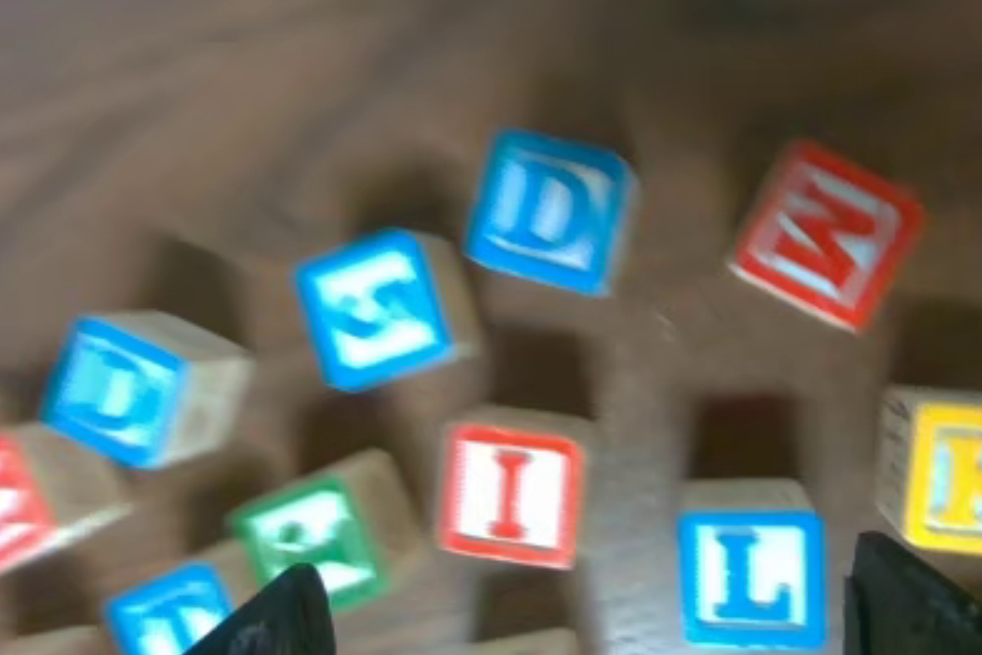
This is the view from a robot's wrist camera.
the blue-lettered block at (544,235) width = 3.3 cm
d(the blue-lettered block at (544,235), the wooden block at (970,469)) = 10.2 cm
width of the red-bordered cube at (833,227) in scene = 3.1 cm
